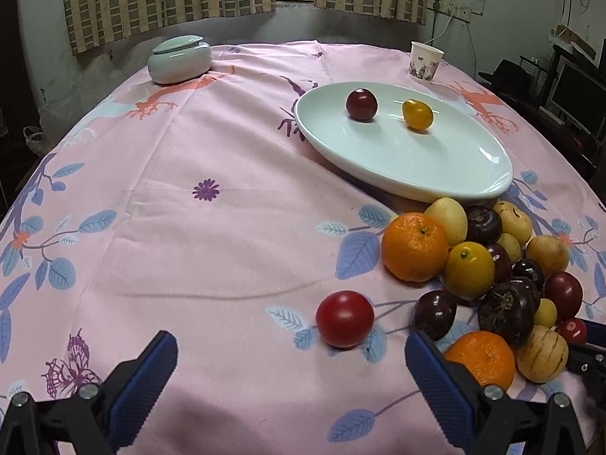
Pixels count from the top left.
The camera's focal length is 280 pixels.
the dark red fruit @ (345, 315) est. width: 3 cm.
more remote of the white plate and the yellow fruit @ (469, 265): The white plate.
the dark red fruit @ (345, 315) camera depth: 14 cm.
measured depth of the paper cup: 42 cm.
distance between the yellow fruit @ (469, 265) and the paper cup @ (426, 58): 51 cm.
